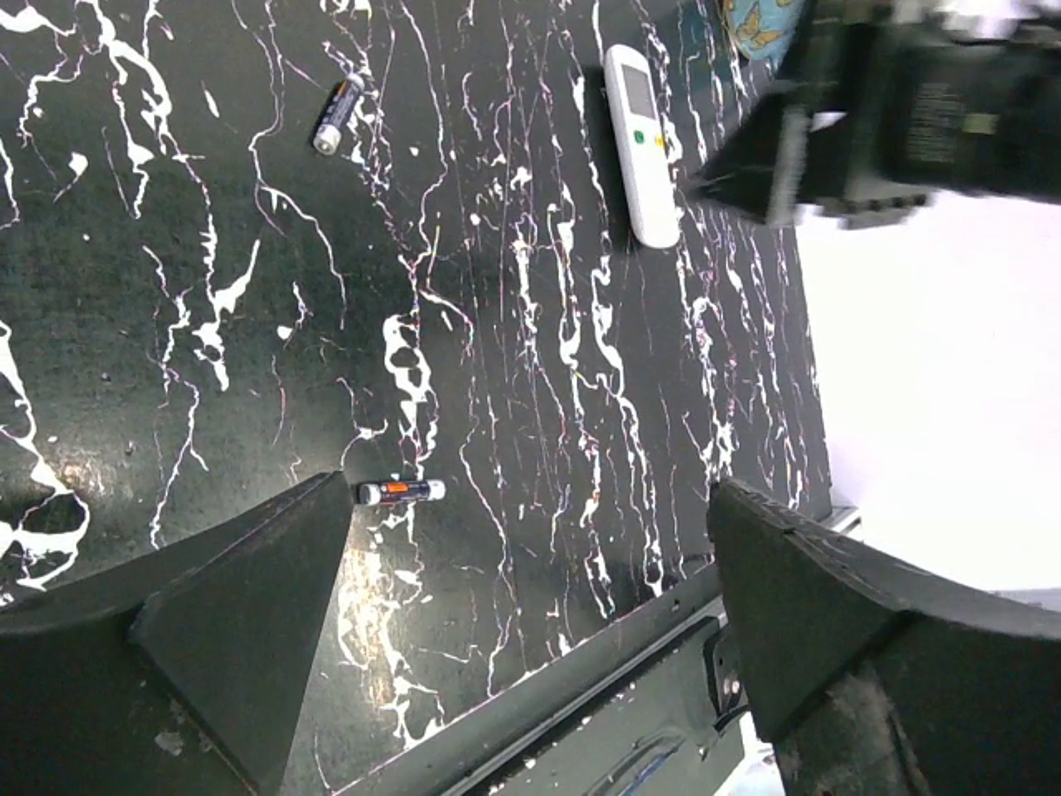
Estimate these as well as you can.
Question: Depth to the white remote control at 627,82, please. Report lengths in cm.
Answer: 46.1 cm

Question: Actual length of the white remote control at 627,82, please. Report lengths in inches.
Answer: 5.9 in

